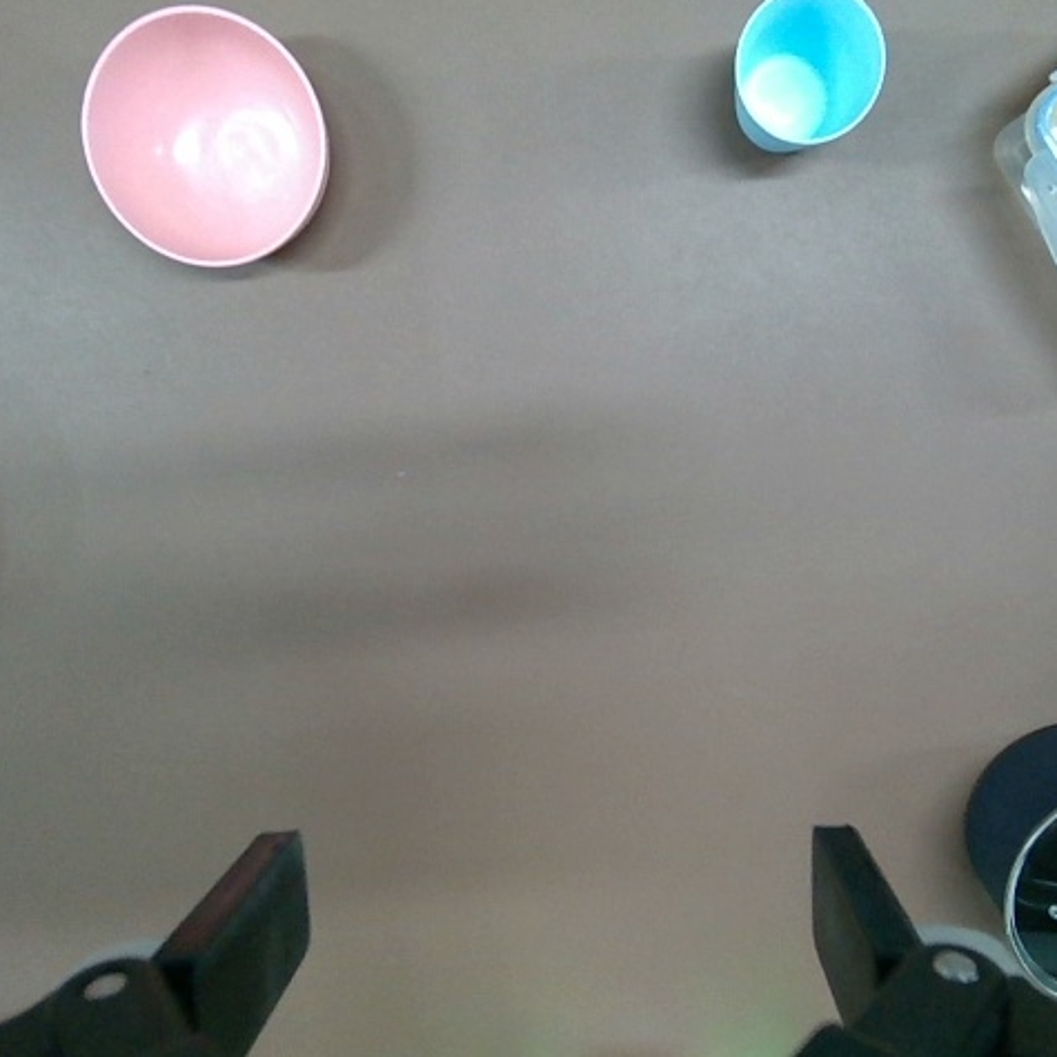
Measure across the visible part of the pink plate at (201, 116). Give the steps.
Real size: about 13.5 cm
Edges: (83, 136), (326, 136)
Size in pixels = 326 - 83 = 243 px
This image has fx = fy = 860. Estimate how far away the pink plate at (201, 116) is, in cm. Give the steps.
Distance from the camera = focal length * real size / size in pixels = 860 * 13.5 / 243 = 47.8 cm
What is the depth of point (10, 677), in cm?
60.7
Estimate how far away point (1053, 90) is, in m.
0.456
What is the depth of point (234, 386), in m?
0.561
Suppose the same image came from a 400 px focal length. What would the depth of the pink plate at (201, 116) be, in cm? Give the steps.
Distance from the camera = focal length * real size / size in pixels = 400 * 13.5 / 243 = 22.2 cm
